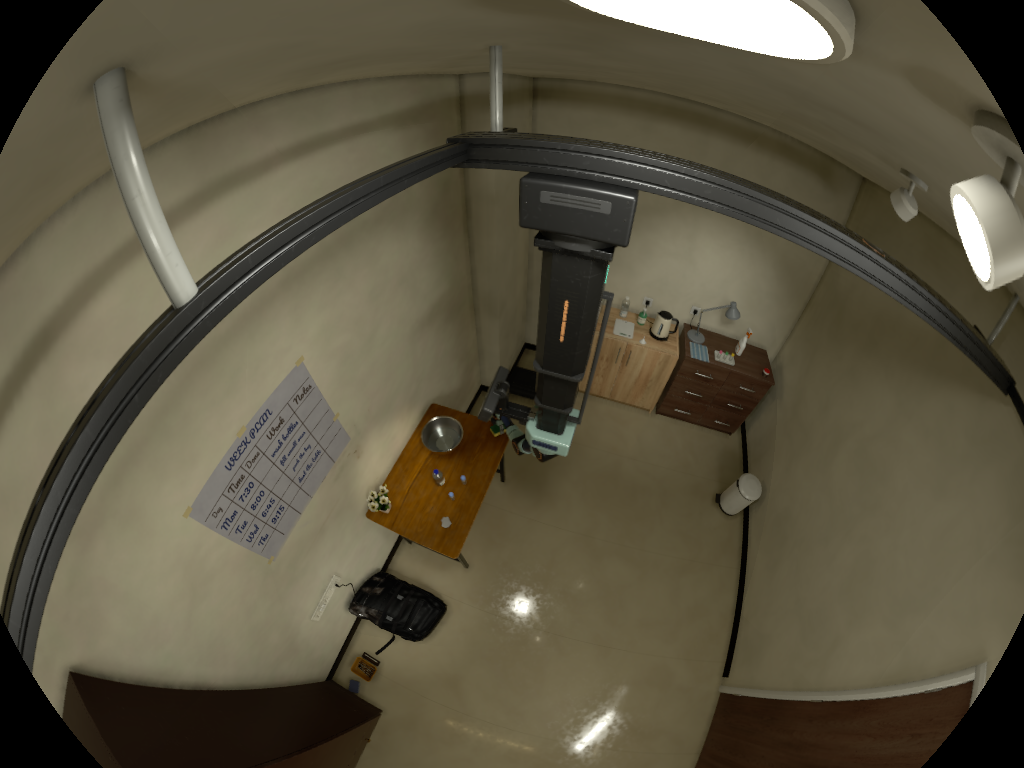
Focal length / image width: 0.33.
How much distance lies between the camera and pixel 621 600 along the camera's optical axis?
202.9cm

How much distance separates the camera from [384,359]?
5.409 feet

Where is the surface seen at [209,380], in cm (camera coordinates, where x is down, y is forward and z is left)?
(-1.0, 72.7, 90.6)

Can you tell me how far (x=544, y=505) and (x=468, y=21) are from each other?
2740 millimetres

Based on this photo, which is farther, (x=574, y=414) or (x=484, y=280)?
(x=484, y=280)

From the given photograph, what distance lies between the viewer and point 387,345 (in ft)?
5.384

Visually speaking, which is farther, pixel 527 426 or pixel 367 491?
pixel 367 491

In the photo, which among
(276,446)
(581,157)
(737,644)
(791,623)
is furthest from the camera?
(737,644)

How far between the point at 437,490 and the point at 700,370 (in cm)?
224.1

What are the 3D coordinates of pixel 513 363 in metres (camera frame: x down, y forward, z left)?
(-0.209, 3.439, -0.015)

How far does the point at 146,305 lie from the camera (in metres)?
0.470

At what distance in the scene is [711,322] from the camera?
8.660ft

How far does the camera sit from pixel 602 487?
2650 mm

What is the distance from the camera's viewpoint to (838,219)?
4.816 feet

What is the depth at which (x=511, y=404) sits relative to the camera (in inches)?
51.64

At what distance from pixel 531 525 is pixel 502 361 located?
4.706 feet

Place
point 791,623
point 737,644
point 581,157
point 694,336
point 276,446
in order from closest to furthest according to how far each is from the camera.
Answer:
point 581,157 < point 276,446 < point 791,623 < point 737,644 < point 694,336

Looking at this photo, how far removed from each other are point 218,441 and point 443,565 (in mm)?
1898

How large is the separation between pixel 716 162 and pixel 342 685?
179.44 inches

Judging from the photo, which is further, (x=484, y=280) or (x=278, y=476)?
(x=484, y=280)

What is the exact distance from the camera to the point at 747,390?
8.068 ft

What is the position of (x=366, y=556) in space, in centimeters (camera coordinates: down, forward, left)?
(112.9, 187.4, 95.2)

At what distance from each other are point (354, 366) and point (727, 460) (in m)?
3.208
